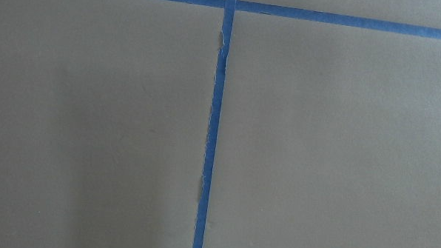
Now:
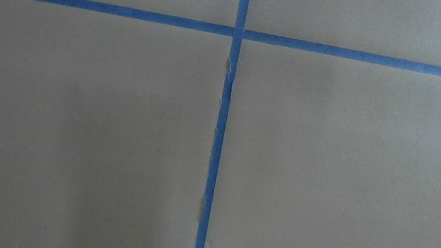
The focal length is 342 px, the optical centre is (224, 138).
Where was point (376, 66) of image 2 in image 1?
[378, 33]
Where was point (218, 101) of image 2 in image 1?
[212, 77]
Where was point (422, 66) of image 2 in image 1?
[426, 30]
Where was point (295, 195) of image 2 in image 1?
[296, 171]
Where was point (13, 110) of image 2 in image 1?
[2, 96]
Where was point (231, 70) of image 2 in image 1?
[224, 44]
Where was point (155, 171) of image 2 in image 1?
[151, 152]
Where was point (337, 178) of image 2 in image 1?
[339, 152]
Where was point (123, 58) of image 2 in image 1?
[112, 37]
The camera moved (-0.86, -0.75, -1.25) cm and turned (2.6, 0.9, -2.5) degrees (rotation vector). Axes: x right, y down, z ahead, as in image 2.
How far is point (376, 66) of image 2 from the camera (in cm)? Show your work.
In image 1: (378, 33)
Lens distortion: small
Without the rotation = (378, 33) rotated by (-2.6, -0.9, 2.5) degrees = (374, 57)
Shift in y = 57 − 66 = -9 px, too small to triangulate
Estimated depth ≈ 37.2 cm
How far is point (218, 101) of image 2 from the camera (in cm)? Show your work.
In image 1: (212, 77)
Lens distortion: small
Without the rotation = (212, 77) rotated by (-2.6, -0.9, 2.5) degrees = (209, 92)
Shift in x = 209 − 218 = -9 px, too small to triangulate
Estimated depth ≈ 36.7 cm
